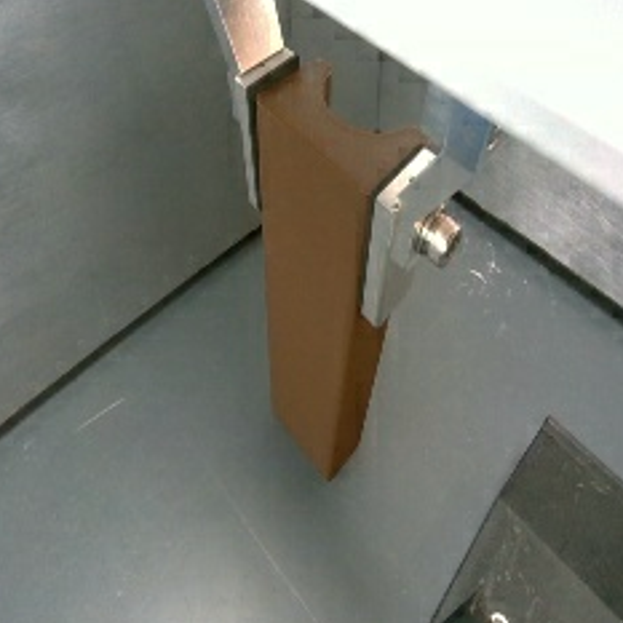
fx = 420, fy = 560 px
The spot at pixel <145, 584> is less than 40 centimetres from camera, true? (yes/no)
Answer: Yes
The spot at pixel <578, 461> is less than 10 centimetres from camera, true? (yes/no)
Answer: No
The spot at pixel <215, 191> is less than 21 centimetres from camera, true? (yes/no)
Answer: No
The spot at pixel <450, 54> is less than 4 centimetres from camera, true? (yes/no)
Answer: No
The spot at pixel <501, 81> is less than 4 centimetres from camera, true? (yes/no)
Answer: No
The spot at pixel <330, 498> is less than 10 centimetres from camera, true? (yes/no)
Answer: No
